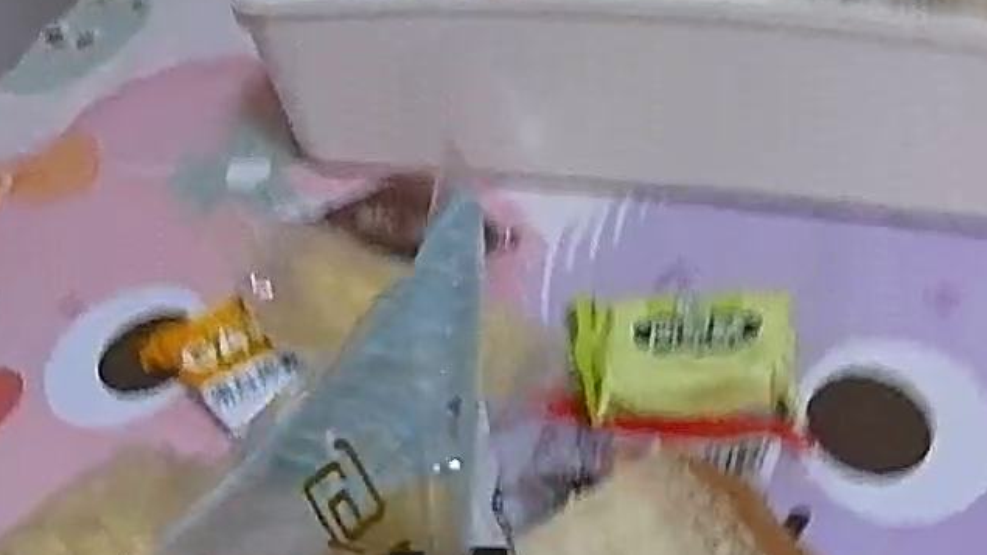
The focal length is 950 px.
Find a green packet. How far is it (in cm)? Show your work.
Position in the image: (686, 355)
Opposite edges: (572, 361), (794, 351)
Size in pixels = √((794 − 572)² + (361 − 351)²) = 222 px
Real size ≈ 6.6 cm
Depth = focal length × real size ÷ size in pixels = 950 × 6.6 ÷ 222 = 28.2 cm
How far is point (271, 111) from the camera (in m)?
0.432
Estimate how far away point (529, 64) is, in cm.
31.3
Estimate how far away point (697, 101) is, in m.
0.303
